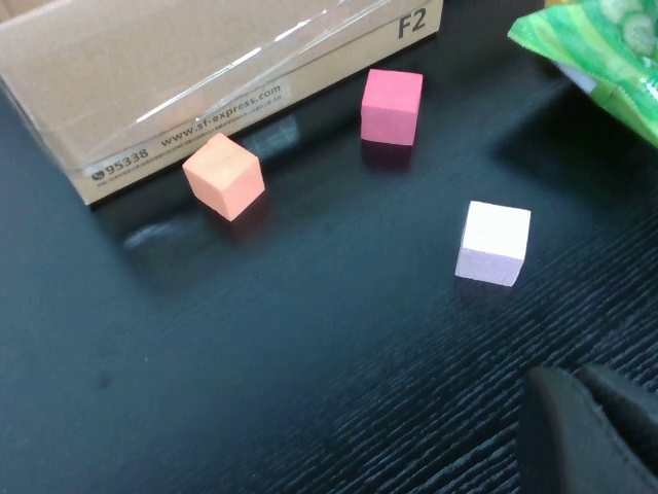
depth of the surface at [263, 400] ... 365 mm
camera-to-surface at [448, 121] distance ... 467 mm
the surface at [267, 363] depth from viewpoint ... 377 mm
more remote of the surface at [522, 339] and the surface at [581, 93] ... the surface at [581, 93]
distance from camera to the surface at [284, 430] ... 356 mm
